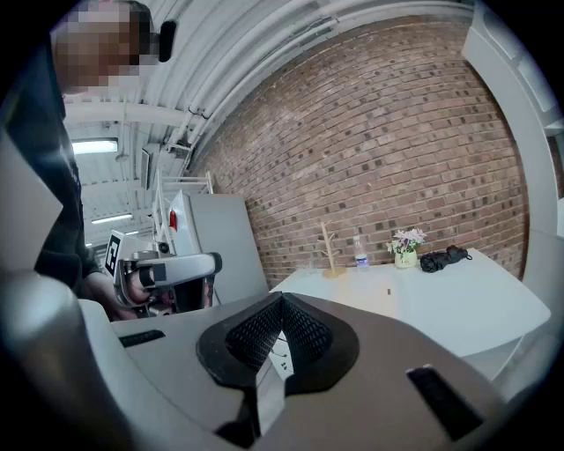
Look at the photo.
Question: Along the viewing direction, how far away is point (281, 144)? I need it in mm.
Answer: 943 mm

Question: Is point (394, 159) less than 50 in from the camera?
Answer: yes

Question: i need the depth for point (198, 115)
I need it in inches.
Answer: 41.6 in

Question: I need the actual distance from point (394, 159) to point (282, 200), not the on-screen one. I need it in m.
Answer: 0.794 m

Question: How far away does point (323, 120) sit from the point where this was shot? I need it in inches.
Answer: 28.7 in

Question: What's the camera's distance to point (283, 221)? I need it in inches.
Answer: 41.7 in

